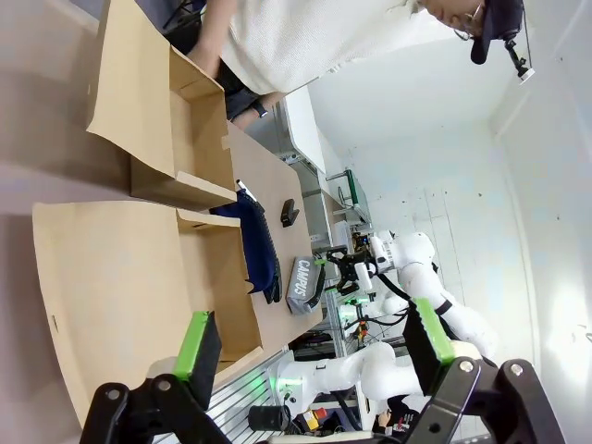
Q: From the camera's point of view, is the point at (254, 238) or the grey case at (303, 277) farther away?
A: The grey case at (303, 277).
Q: How far into the scene is the point at (441, 243), counting from the camera? No need to be exact. Don't use digits.
A: Three hundred ten centimetres.
Q: Give me the range from the camera to the point at (537, 246). No need to be exact. Don't use digits.
A: Two hundred sixty-one centimetres.
Q: What's the length of the vector from the point at (441, 243) to the grey case at (303, 277)? No need to be exact. Don't use digits.
A: Two hundred fifty centimetres.
